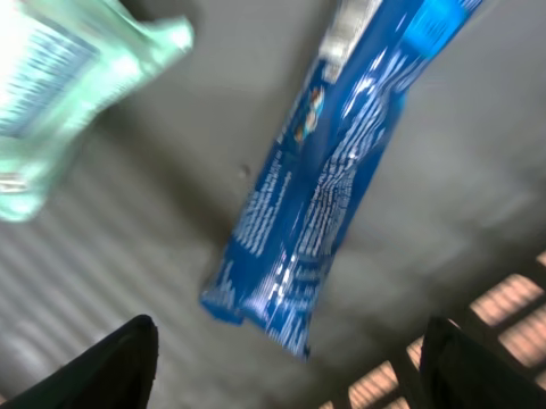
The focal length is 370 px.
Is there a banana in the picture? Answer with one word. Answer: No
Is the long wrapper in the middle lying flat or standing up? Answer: It is lying flat on the grey surface.
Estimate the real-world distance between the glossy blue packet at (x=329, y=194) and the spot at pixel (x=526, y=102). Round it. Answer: 10 centimeters
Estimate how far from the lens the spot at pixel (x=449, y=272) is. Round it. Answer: 18 centimeters
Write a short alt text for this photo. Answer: Two shiny packets lie on a grey surface, with dark gripper tips at the bottom of the view.
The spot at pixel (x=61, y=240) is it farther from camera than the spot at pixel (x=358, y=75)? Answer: yes
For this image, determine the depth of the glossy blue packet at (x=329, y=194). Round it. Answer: 16 centimeters
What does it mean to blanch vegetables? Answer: Boil briefly, then cool in ice water
